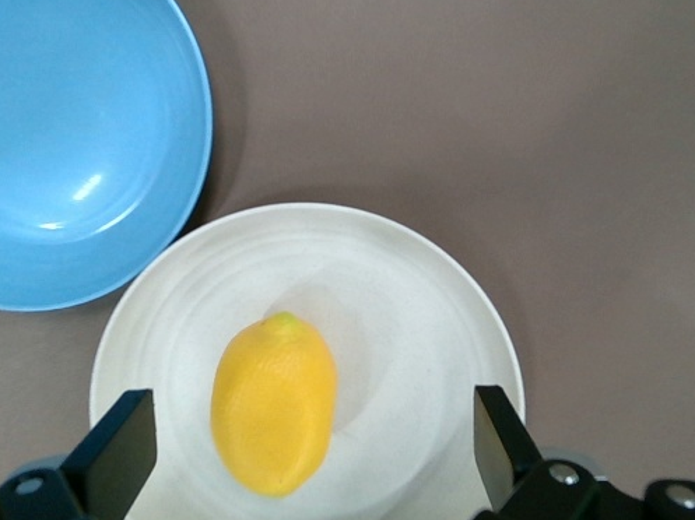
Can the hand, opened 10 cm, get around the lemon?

yes

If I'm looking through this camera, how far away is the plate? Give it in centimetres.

approx. 29.2 cm

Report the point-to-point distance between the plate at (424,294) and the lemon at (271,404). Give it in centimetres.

approx. 10.0 cm

